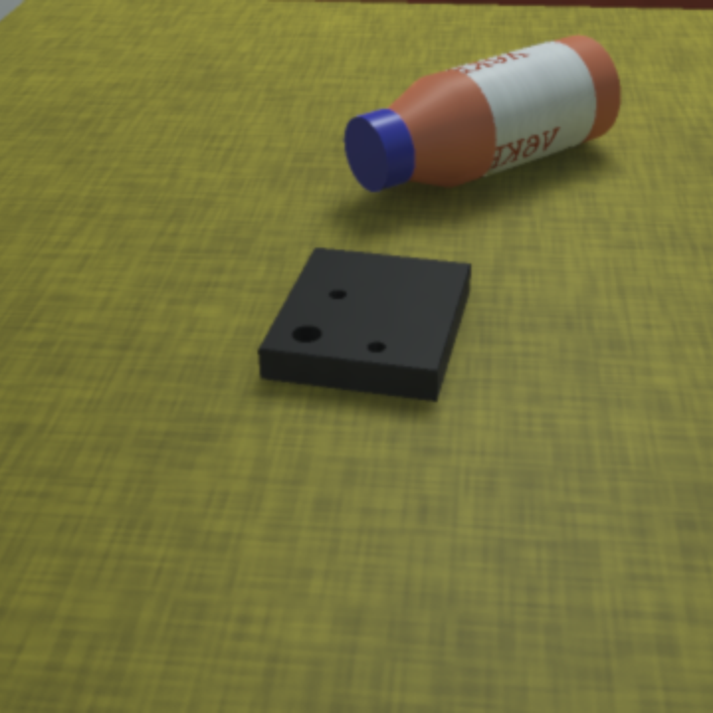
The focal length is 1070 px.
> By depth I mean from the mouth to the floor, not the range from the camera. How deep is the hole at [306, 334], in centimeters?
0.5
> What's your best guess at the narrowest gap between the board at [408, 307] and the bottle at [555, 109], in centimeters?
4.6
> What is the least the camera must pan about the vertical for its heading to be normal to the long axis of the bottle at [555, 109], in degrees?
34
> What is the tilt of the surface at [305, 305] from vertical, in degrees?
90
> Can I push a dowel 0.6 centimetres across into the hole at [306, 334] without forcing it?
yes
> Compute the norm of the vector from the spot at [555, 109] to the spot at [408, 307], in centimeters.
13.7
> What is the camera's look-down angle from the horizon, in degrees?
35
